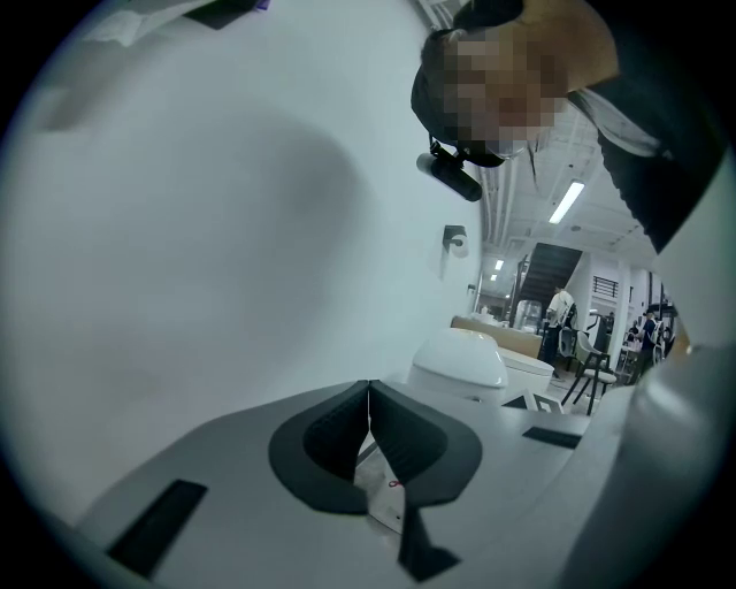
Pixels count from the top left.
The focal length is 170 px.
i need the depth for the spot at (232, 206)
15.0 cm
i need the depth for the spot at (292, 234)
21.7 cm
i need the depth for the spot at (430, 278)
73.5 cm
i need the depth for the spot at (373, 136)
28.9 cm
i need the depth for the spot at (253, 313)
19.5 cm
